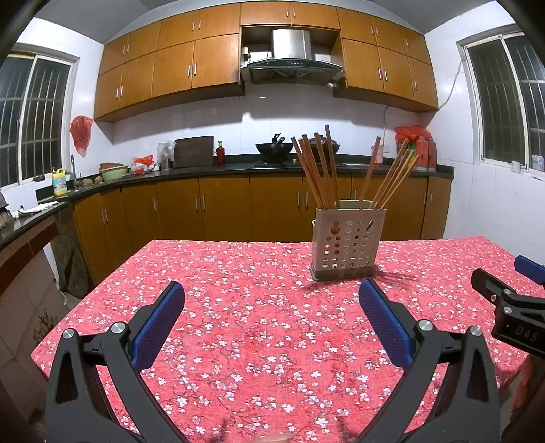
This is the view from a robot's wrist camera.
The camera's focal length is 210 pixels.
Which lies at the greater depth: the spot at <305, 290> or the spot at <367, 107>?
=> The spot at <367, 107>
Which lies at the greater depth: the spot at <393, 123> or the spot at <361, 375>?
=> The spot at <393, 123>
Work out how far the spot at <393, 138> is from the camera's viewpoint.
=> 1.9 meters
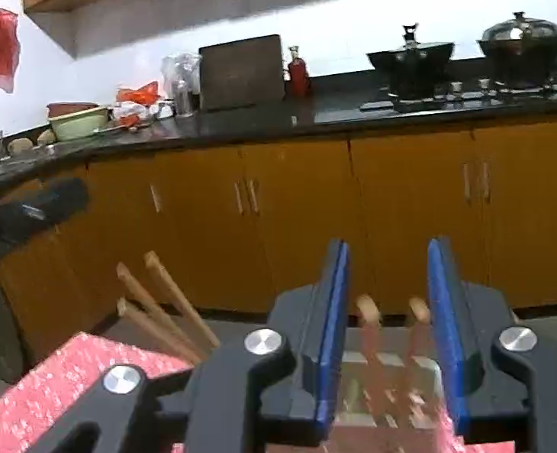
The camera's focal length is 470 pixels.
Which lies at the greater depth: the spot at <341, 132> or the spot at <46, 178>?
=> The spot at <46, 178>
Which lies at the greater depth: the spot at <230, 241> or the spot at <127, 66>?
=> The spot at <127, 66>
Work out how far the spot at <240, 276> is from the camera's viewpoint.
=> 1.8 meters
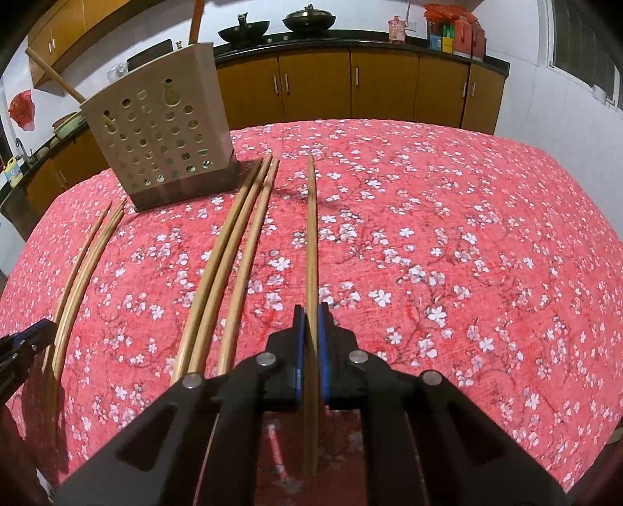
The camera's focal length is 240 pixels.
Which lies at the greater depth: the spot at <264, 387> or the spot at <380, 306>?
=> The spot at <380, 306>
Which lies at the greater depth: the spot at <398, 241> or the spot at <251, 431>?
=> The spot at <398, 241>
Work out how far the spot at <321, 138> is from the camera's viewpoint.
=> 0.3 meters
